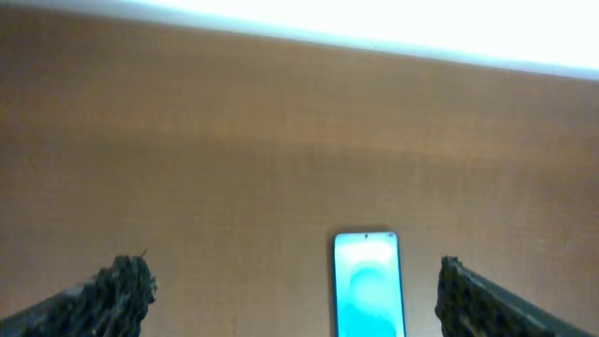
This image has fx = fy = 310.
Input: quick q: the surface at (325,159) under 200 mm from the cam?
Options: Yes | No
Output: No
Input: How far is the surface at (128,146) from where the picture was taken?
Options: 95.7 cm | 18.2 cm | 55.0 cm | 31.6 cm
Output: 31.6 cm
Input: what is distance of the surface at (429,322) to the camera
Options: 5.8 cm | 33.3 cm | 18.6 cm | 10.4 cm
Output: 33.3 cm
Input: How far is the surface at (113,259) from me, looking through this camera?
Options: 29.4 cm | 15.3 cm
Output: 29.4 cm
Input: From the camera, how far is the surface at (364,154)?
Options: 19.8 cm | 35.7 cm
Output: 35.7 cm
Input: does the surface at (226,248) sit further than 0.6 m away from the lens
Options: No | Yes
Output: No
